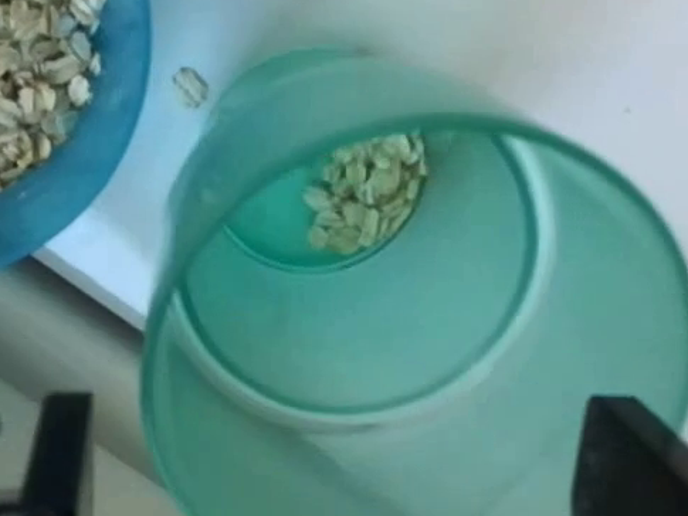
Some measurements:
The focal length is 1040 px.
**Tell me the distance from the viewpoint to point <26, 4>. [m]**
0.257 metres

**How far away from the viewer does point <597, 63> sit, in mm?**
309 millimetres

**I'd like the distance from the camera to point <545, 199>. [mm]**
281 millimetres

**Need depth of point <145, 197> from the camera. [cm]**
29.6 centimetres

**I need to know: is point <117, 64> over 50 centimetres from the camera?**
no

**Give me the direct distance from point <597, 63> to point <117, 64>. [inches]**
5.2 inches

